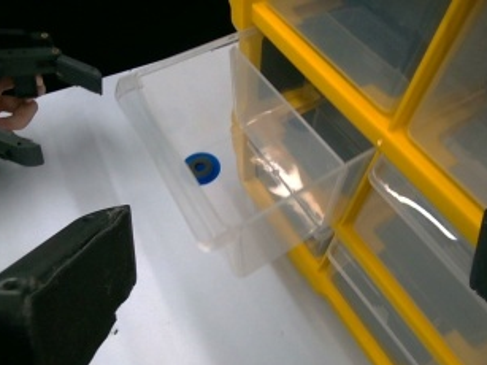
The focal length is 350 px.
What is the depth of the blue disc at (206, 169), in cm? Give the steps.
Actual size ≈ 2.4 cm
Opposite edges: (197, 153), (213, 180)
Size in the image = √((213 - 197)² + (180 - 153)²) = 31 px
Distance = focal length · actual size / size in the image = 350 · 2.4 / 31 = 27.1 cm
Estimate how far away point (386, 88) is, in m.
0.16
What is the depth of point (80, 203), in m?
0.37
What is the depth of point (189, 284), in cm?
33.5
